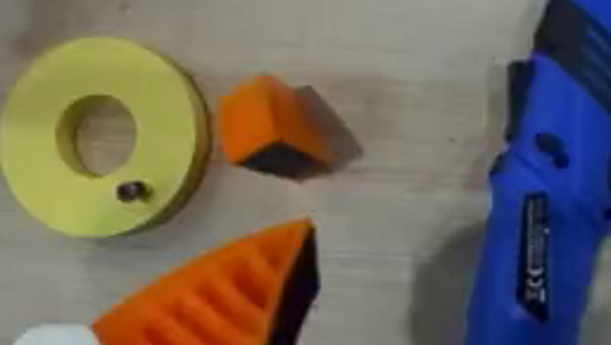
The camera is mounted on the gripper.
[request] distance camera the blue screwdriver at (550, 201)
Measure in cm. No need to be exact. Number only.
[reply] 33
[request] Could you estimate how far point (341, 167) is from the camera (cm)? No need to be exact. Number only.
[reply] 40
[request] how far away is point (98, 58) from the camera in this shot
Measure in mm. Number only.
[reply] 412
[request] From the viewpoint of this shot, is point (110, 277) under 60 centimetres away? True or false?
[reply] true
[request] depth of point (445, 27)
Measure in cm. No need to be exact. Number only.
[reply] 39
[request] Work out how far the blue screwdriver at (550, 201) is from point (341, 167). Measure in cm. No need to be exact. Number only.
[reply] 10
